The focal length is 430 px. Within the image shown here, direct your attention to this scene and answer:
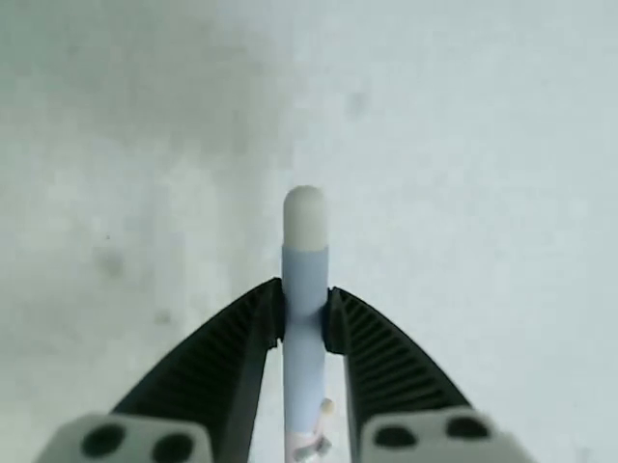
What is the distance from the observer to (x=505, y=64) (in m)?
0.195

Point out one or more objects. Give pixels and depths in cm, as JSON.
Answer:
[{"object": "light blue pen", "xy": [305, 253], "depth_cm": 12.8}]

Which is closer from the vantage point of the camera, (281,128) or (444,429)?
(444,429)

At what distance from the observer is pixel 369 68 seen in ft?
0.603

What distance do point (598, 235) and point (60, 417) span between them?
0.279 m

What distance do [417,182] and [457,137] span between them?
2.7 centimetres

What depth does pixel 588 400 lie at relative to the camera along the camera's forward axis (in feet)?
0.859

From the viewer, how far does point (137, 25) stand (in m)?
0.162

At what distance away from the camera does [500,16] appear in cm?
18.8

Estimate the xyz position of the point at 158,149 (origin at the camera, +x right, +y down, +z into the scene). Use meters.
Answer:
(-0.064, -0.033, 0.176)

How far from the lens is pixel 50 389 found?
0.629 ft

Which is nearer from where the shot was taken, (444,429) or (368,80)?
(444,429)

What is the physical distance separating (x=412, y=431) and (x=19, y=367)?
18.4 centimetres

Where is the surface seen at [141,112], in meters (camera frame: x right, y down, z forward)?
(-0.069, -0.047, 0.171)

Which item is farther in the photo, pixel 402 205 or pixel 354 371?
pixel 402 205

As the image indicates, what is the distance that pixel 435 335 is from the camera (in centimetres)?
22.7

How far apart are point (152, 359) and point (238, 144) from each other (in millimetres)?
105

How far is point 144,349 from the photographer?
196 millimetres
